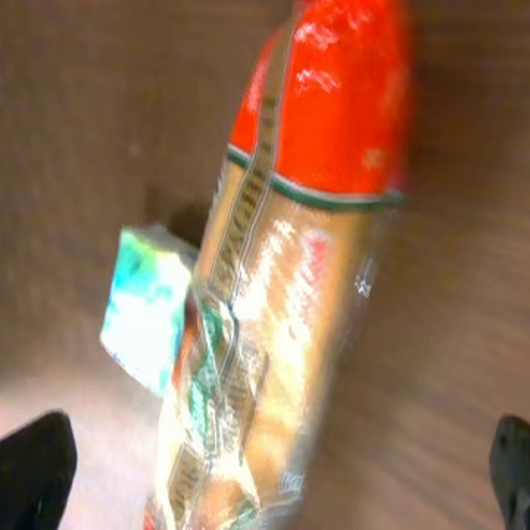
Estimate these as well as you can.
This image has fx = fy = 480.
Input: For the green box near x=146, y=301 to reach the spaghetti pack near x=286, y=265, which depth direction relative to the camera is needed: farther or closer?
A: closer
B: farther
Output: A
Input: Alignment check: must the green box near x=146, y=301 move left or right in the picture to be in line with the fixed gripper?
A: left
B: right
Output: B
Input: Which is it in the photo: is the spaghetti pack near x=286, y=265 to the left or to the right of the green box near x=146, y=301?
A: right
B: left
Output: A
